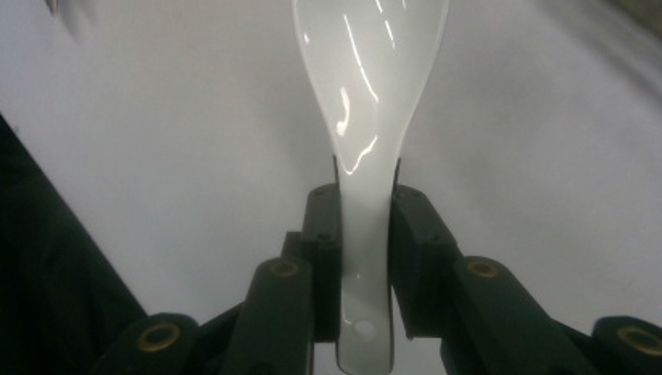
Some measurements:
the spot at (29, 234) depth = 22.1 centimetres
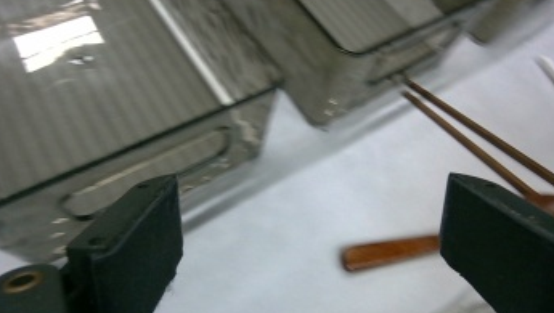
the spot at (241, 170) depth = 23.1 centimetres
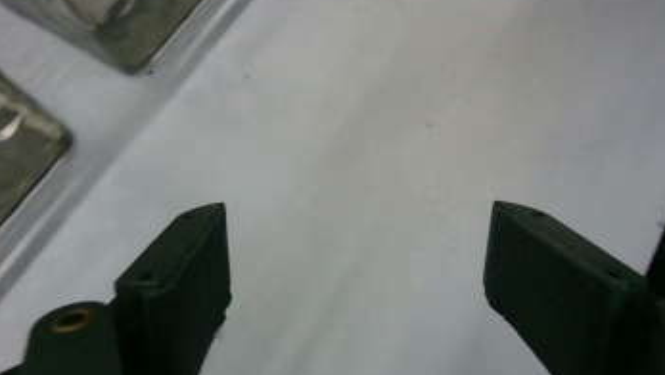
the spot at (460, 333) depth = 17.8 centimetres
